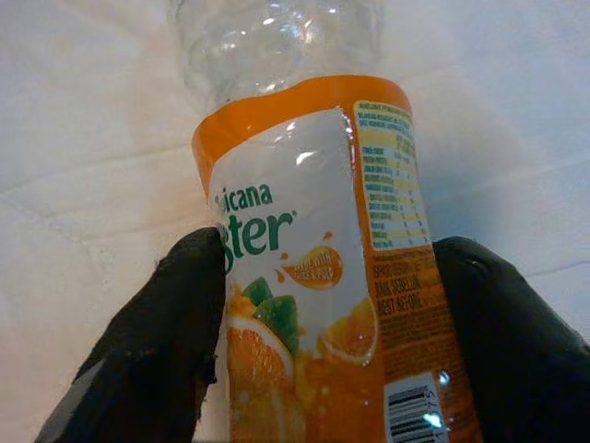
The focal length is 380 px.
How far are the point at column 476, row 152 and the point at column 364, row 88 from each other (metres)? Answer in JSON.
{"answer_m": 0.062}

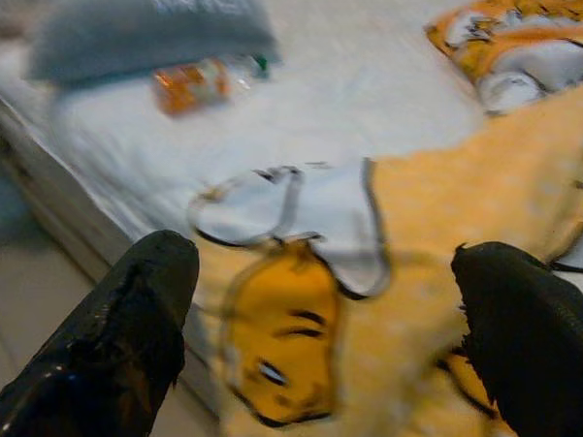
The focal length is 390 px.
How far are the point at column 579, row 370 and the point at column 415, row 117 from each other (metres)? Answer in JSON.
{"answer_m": 0.438}

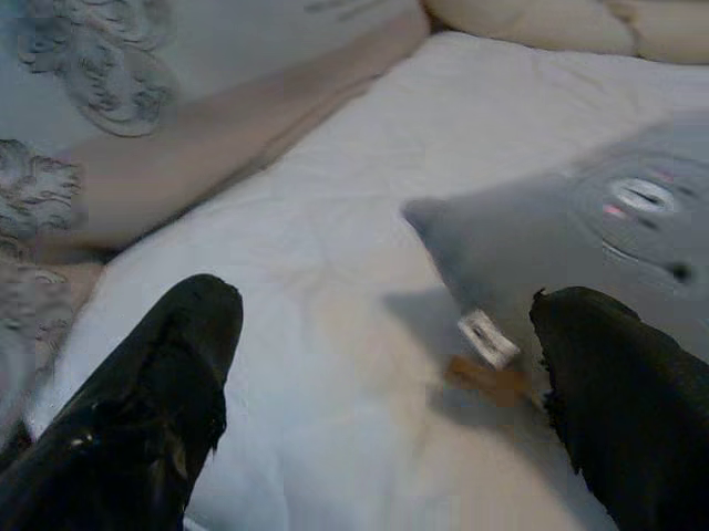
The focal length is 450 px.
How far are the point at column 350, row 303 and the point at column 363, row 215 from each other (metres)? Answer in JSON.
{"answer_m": 0.121}

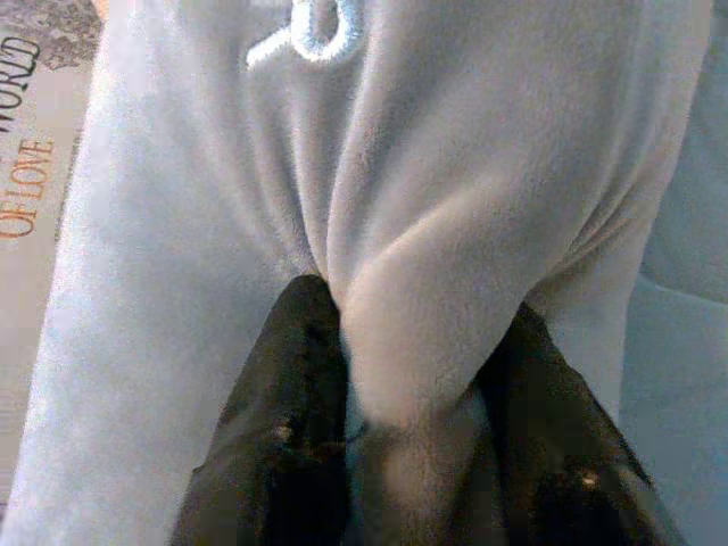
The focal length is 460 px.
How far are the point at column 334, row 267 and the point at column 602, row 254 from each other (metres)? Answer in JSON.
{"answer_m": 0.052}

